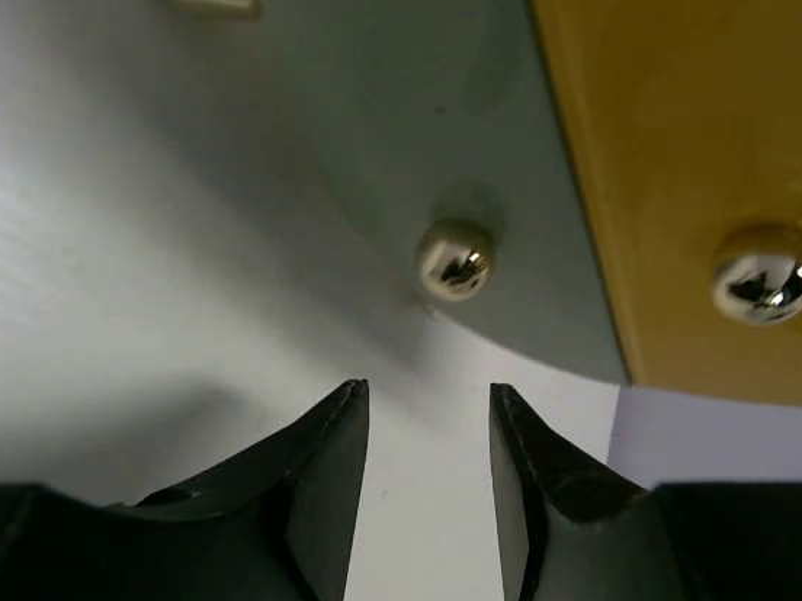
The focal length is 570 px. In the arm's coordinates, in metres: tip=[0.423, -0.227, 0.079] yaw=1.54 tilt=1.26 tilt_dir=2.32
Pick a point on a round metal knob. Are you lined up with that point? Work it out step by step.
Round metal knob: at (759, 289)
Going straight down, the gripper lands at: (246, 371)
Offset right in the image ~ 0.014 m
Offset up in the image ~ 0.029 m
Image right, in the arm's axes = (cos(yaw), sin(yaw)) = (cos(1.54), sin(1.54)) = (0.031, 1.000)
Image up, in the arm's axes = (-sin(yaw), cos(yaw)) = (-1.000, 0.031)
Move = offset right * image right + offset up * image up = 0.014 * (0.031, 1.000) + 0.029 * (-1.000, 0.031) = (-0.029, 0.015) m
Target = tip + move = (0.423, -0.227) + (-0.029, 0.015) = (0.394, -0.212) m
Length of the move = sqrt((-0.029)**2 + 0.015**2) = 0.033 m
Lined up (within 0.02 m)? 0.033 >= 0.02, so no
